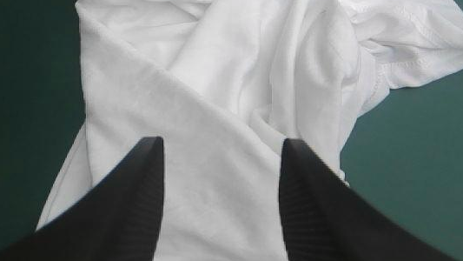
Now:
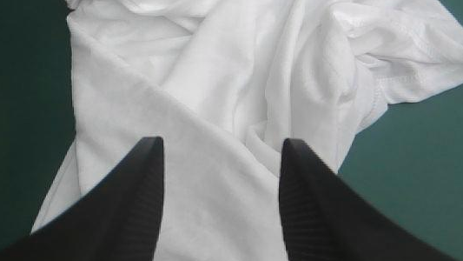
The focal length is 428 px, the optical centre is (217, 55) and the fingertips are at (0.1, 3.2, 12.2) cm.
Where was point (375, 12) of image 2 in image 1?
out of view
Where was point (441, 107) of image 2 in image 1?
[442, 92]
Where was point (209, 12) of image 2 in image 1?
out of view
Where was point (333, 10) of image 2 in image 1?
out of view
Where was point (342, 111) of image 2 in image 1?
[345, 94]
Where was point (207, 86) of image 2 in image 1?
[213, 70]
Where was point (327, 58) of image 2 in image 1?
[330, 43]
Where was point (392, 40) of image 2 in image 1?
[394, 26]
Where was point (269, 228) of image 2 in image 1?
[274, 206]
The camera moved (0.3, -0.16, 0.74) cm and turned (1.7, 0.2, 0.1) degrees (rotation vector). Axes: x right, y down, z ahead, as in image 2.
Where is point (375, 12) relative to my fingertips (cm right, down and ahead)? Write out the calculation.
Same point in image 1: out of view, so can't triangulate
Depth by eye ≈ 31.2 cm
Right of the camera = (x − centre x) × depth / focal length = (375 − 217) × 31.2 / 428 = 11.5 cm
Down from the camera = (y − centre y) × depth / focal length = (12 − 55) × 31.2 / 428 = -3.1 cm
Offset = (right, down, depth) − fingertips = (11.5, -3.1, 31.2) − (0.1, 3.2, 12.2) = (11.4, -6.3, 19.0) cm
Would closing now pinch that exact spot? no
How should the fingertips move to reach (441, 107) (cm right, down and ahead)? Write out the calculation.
Same point in image 1: (442, 92)
Lens distortion: small
With the camera's turn undone = (442, 92) rotated by (-1.7, -0.2, -0.1) degrees = (441, 104)
Shift in y = 104 − 107 = -3 px, too small to triangulate
Depth by eye ≈ 30.7 cm
Right of the camera ≈ 15.9 cm
Down from the camera ≈ 3.7 cm
Offset = (right, down, depth) − fingertips = (15.9, 3.7, 30.7) − (0.1, 3.2, 12.2) = (15.8, 0.5, 18.5) cm
Would closing now pinch that exact spot? no
